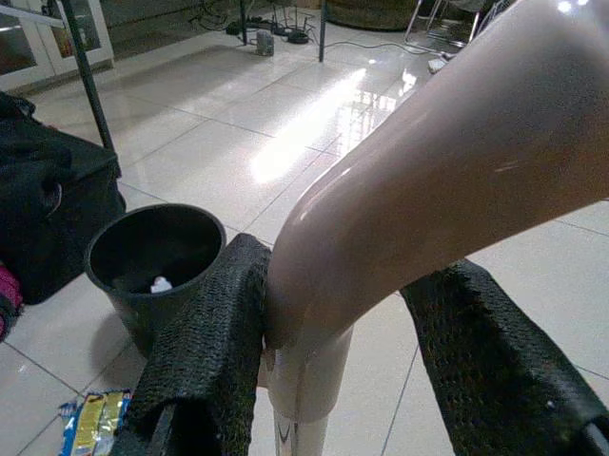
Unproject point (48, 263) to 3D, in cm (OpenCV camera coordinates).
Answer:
(-55.0, 8.4, 83.2)

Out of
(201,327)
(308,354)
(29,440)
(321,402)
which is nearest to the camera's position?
(201,327)

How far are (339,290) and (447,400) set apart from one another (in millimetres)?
31

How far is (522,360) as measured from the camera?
5.6cm

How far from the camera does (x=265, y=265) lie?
0.08 m

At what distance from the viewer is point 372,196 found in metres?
0.06

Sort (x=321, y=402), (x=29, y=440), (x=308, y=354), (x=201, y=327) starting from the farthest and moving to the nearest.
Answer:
(x=29, y=440) → (x=321, y=402) → (x=308, y=354) → (x=201, y=327)

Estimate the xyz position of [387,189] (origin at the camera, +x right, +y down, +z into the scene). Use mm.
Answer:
(13, -6, 61)

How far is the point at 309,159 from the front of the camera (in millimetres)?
1352

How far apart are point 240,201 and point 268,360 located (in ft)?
3.52

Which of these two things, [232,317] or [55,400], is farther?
[55,400]

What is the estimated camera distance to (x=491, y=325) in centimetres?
6.1

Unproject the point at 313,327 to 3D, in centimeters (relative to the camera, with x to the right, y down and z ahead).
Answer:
(0.2, 2.0, 7.6)

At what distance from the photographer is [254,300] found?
0.07 meters

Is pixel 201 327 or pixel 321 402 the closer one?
pixel 201 327

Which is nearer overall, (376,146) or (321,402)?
(376,146)

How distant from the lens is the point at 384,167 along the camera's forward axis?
6.1 cm

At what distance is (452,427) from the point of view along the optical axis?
2.87 inches

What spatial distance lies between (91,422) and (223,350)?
0.74m

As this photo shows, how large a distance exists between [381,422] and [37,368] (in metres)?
0.65

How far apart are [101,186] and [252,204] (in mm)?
402

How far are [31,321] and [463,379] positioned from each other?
956 millimetres

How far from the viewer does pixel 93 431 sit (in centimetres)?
63.1
